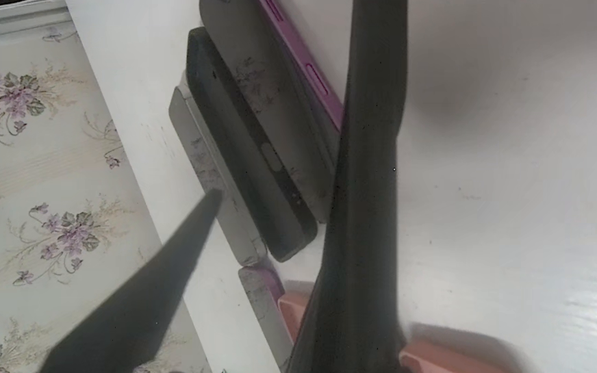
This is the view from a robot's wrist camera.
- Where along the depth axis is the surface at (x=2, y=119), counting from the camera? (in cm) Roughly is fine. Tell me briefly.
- 78 centimeters, roughly.
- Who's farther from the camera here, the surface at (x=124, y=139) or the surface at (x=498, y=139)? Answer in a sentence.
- The surface at (x=124, y=139) is the more distant one.
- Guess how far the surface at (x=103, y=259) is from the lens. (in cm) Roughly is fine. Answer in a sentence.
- Its depth is about 84 centimeters.
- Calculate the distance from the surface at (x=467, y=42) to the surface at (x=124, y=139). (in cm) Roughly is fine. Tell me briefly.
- Roughly 67 centimeters.
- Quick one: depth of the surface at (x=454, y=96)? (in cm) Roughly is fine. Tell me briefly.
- Roughly 15 centimeters from the viewpoint.
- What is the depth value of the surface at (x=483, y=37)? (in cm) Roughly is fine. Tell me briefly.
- Roughly 13 centimeters.
